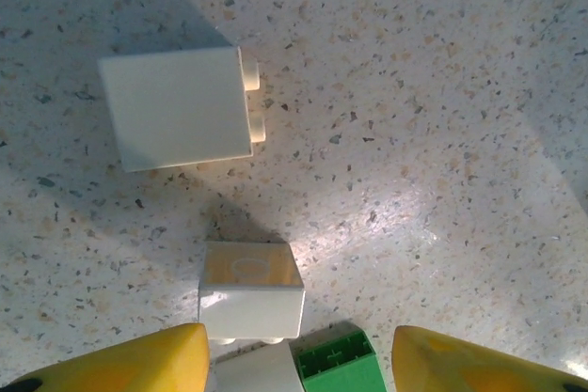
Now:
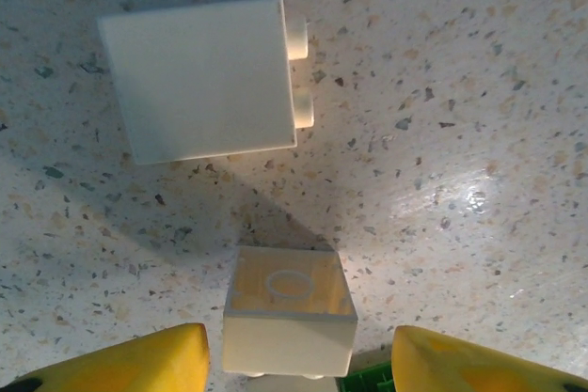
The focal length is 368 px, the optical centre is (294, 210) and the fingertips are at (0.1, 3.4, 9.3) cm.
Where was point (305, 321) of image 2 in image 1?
[265, 291]
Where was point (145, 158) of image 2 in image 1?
[131, 166]
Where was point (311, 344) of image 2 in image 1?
[270, 311]
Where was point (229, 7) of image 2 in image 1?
[200, 53]
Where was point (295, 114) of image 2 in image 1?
[251, 131]
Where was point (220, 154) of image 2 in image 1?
[192, 163]
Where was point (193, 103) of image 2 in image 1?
[171, 123]
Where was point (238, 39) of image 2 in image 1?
[207, 76]
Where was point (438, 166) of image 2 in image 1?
[364, 172]
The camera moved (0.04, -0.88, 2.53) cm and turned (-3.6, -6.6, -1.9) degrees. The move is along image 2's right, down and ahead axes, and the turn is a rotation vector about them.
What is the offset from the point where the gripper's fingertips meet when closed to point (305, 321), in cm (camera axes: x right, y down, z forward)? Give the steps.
Match in image 1: (265, 291)
Lens distortion: small
With the camera's turn undone = (265, 291) rotated by (3.6, 6.6, 1.9) degrees = (305, 267)
Parallax in y = 267 - 321 = -54 px
Pixels from centre = 267 - 210 = 57 px
Depth = (focal length * move down - pixels from centre * move ahead) / parallax = (368 * (-0.88) - 57 * 2.53) / (-54) = (-323.84 - 144.21) / (-54) = -468.05 / (-54) = 8.7 cm
Right of the camera = (x - centre x) * depth / focal length = (305 - 294) * 8.7 / 368 = 0.3 cm
Down from the camera = (y - centre y) * depth / focal length = (321 - 210) * 8.7 / 368 = 2.6 cm
From the fingertips = (right, down, depth) - fingertips = (0.3, 2.6, 8.7) - (0.1, 3.4, 9.3) = (0.2, -0.8, -0.6) cm
If I closed now, would that point be between the fingertips? yes
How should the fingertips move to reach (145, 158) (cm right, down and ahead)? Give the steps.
Match in image 1: (131, 166)
Lens distortion: small
With the camera's turn undone = (131, 166) rotated by (3.6, 6.6, 1.9) degrees = (180, 140)
Parallax in x = 180 - 145 = 35 px
Pixels from centre = 180 - 294 = -114 px
Depth = (focal length * move right - pixels from centre * move ahead) / parallax = (368 * 0.04 - (-114) * 2.53) / 35 = (14.72 - (-288.42)) / 35 = 303.14 / 35 = 8.7 cm
Right of the camera = (x - centre x) * depth / focal length = (145 - 294) * 8.7 / 368 = -3.5 cm
Down from the camera = (y - centre y) * depth / focal length = (158 - 210) * 8.7 / 368 = -1.2 cm
From the fingertips = (right, down, depth) - fingertips = (-3.5, -1.2, 8.7) - (0.1, 3.4, 9.3) = (-3.6, -4.6, -0.6) cm
If I closed now, would that point be between the fingertips? no
